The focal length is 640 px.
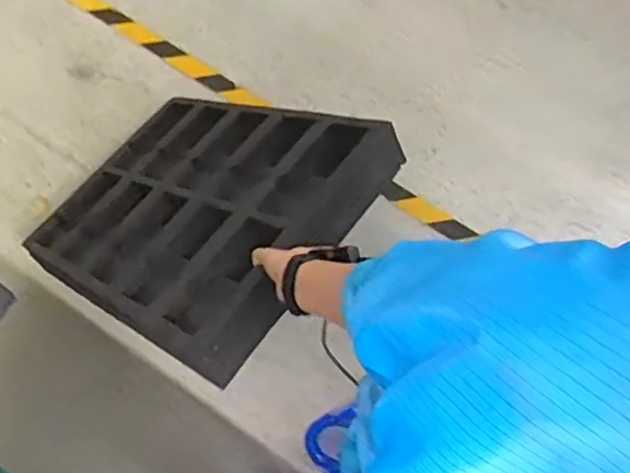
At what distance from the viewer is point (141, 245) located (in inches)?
37.86

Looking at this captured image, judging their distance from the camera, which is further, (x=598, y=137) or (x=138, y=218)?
(x=598, y=137)

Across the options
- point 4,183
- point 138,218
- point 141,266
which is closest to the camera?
point 141,266

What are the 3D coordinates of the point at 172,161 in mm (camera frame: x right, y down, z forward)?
(-260, -136, 1145)

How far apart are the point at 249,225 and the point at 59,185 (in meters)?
0.611

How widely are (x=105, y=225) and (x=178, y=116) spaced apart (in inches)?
11.68

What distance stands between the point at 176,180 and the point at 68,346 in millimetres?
395

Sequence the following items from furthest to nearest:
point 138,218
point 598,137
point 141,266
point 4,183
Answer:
point 598,137 > point 4,183 > point 138,218 > point 141,266

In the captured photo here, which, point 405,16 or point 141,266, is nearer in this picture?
point 141,266

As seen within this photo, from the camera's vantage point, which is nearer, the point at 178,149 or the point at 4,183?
the point at 178,149

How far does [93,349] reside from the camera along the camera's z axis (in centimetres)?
117.5

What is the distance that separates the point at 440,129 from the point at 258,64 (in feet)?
1.351

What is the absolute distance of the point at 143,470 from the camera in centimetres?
112.7

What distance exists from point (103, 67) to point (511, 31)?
3.040 ft

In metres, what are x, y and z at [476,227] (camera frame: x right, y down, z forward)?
(0.323, -0.019, 1.301)

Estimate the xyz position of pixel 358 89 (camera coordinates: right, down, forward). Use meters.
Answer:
(0.093, -0.318, 1.383)

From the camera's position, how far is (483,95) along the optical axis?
1364 millimetres

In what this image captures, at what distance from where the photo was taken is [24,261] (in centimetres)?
122.7

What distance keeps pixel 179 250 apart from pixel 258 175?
0.171m

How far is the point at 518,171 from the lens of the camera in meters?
1.333

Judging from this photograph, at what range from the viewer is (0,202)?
126.5 centimetres

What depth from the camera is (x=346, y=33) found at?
1.372 meters

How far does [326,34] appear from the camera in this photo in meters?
1.374
